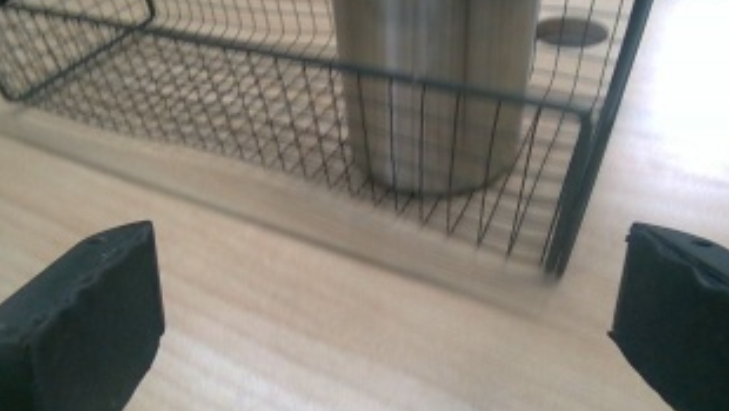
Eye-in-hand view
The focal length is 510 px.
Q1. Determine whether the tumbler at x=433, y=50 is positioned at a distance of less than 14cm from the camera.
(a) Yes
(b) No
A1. (b)

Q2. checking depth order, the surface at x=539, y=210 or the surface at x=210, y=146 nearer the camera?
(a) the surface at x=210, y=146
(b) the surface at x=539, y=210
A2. (b)

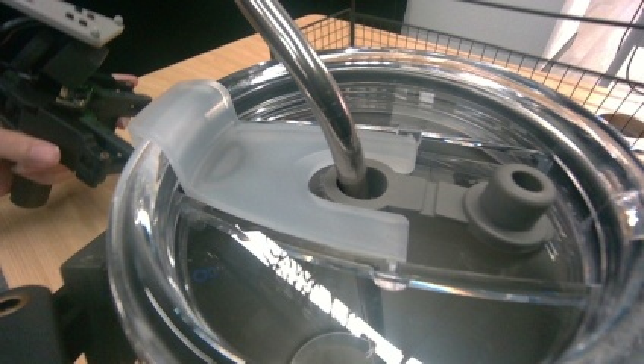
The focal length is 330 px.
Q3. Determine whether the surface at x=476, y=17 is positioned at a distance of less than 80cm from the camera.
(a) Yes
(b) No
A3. (b)

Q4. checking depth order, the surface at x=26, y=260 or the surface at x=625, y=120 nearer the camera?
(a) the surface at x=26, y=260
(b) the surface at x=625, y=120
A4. (a)

